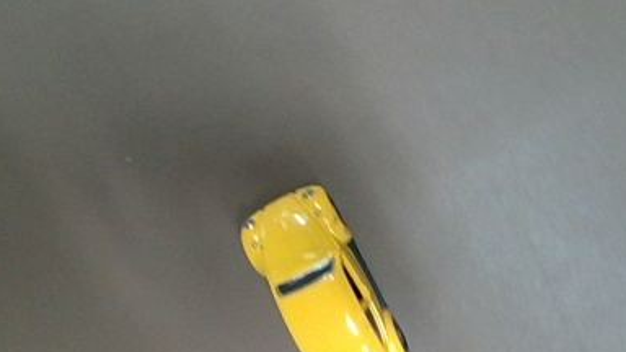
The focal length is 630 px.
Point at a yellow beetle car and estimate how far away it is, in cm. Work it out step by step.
Position in the image: (299, 245)
Endpoints: (285, 320), (369, 275)
Apparent size = √((369 - 285)² + (320 - 275)²) = 95 px
Real size ≈ 4.2 cm
Distance = focal length × real size / apparent size = 630 × 4.2 / 95 = 27.9 cm
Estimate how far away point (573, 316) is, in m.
0.30
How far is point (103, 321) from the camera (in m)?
0.33
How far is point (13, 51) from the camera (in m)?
0.31
